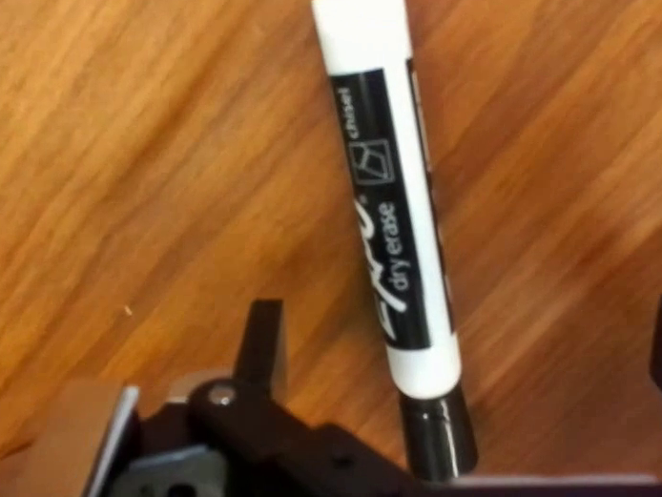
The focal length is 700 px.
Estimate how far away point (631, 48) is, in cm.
15.2
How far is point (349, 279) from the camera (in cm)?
17.3
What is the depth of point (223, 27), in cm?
15.3
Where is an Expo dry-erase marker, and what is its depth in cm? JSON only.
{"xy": [396, 204], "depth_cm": 15.1}
